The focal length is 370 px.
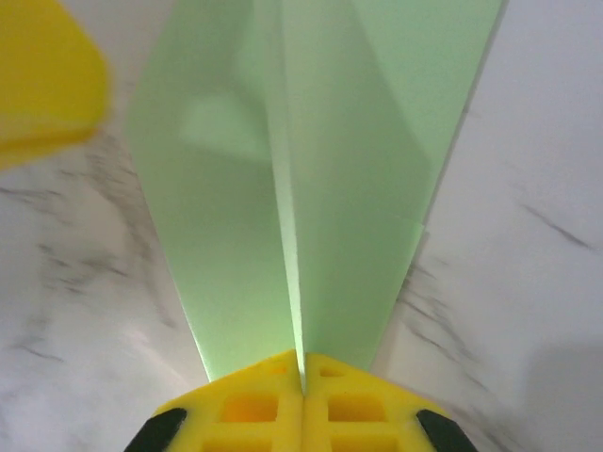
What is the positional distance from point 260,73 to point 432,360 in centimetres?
9.3

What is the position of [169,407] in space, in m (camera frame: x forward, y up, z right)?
(0.065, -0.031, -0.023)

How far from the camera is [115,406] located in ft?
0.34

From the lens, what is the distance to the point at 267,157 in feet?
0.35

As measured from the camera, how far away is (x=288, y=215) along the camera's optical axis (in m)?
0.10

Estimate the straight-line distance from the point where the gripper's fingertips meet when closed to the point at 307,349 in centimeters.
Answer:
0.6

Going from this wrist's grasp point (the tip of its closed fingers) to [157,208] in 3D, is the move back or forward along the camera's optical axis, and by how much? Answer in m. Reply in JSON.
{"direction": "forward", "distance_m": 0.018}

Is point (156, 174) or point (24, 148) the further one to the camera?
point (156, 174)

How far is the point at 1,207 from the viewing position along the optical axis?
12.2 centimetres

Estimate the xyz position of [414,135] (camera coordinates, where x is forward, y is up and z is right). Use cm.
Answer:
(9.9, 2.5, 3.0)

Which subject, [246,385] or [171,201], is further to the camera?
[171,201]

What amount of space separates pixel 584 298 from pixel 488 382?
30 millimetres

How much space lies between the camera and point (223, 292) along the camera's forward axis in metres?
0.10

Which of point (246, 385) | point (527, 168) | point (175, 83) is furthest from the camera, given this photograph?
point (175, 83)

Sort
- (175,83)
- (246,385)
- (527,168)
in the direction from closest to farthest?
(246,385) < (527,168) < (175,83)

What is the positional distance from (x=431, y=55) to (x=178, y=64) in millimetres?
76

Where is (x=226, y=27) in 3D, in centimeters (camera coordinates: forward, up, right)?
(11.5, 6.3, -2.3)

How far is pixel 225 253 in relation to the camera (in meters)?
0.10

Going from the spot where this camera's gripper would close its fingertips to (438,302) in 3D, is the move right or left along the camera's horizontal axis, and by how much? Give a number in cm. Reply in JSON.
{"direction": "right", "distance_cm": 3.4}

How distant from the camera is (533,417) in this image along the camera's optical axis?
0.09 metres

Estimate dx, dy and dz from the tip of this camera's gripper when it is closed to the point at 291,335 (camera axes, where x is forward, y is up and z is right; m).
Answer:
(0.006, 0.008, -0.003)

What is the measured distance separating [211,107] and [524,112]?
8.7 cm

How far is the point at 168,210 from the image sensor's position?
0.363 ft

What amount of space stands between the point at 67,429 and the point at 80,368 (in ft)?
0.06

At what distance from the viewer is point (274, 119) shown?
108 millimetres

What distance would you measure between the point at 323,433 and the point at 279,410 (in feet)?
0.03
